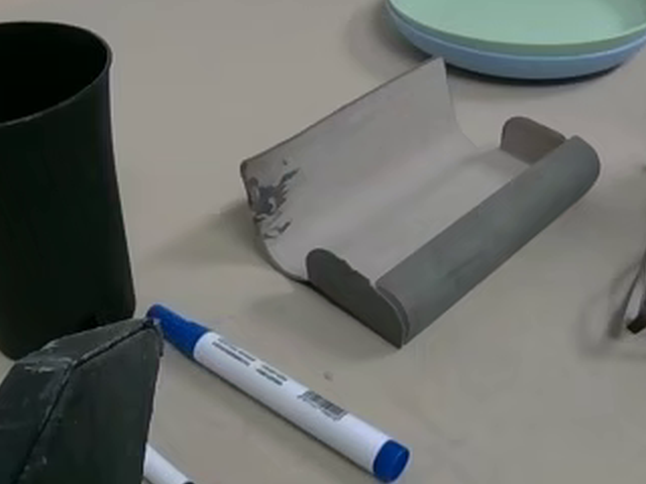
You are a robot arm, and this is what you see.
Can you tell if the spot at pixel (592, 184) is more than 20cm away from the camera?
yes
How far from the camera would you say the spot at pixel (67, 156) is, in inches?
9.9in
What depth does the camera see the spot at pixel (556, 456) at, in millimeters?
259mm
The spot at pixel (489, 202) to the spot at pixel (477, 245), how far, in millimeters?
25mm
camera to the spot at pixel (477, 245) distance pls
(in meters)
0.327m
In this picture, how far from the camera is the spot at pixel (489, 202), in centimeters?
34.2cm
